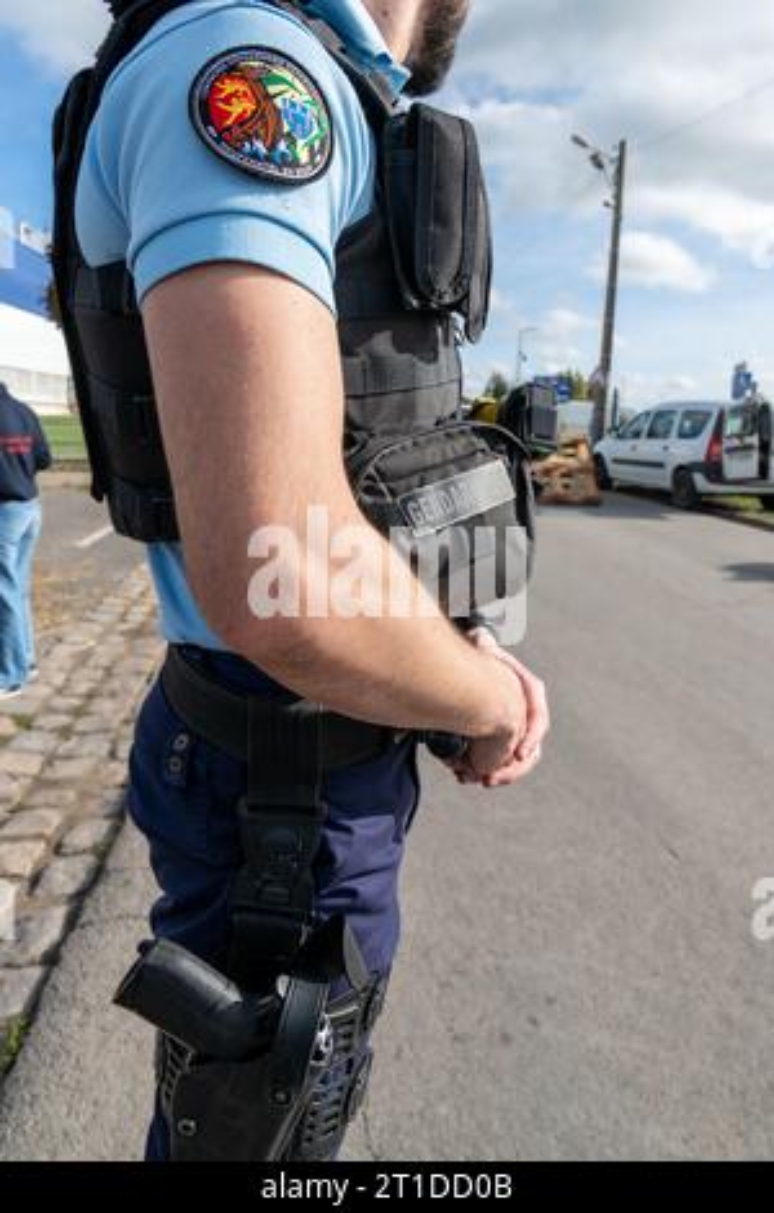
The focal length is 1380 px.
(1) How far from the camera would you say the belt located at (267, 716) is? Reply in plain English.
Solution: Depth: 115.7 cm.
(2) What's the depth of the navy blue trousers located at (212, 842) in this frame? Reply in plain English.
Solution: It's about 118.3 cm away.
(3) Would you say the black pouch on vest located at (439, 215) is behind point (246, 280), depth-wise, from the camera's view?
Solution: yes
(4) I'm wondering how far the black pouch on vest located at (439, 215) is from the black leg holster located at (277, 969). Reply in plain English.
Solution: Roughly 62.6 cm.
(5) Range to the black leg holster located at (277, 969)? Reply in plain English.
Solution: 114.8 cm from the camera.
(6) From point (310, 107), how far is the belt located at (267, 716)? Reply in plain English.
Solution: 48.5 cm or so.
